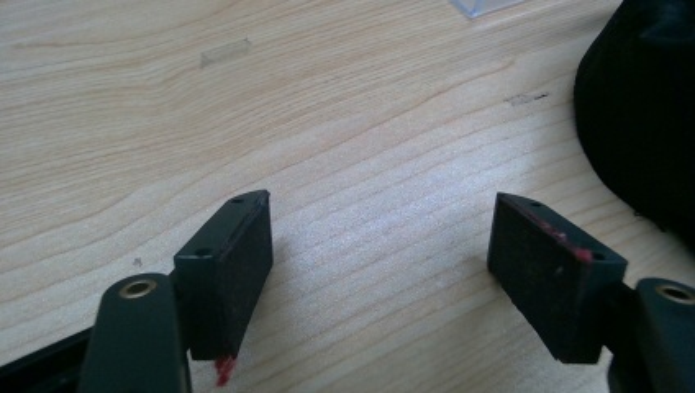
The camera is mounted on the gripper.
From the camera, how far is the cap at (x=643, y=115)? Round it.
roughly 16 centimetres

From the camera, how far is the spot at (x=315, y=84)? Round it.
roughly 20 centimetres

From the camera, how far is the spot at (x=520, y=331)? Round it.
roughly 14 centimetres

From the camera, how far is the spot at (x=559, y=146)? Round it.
roughly 19 centimetres

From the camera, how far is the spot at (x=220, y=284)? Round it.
roughly 7 centimetres

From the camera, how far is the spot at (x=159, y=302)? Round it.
roughly 6 centimetres

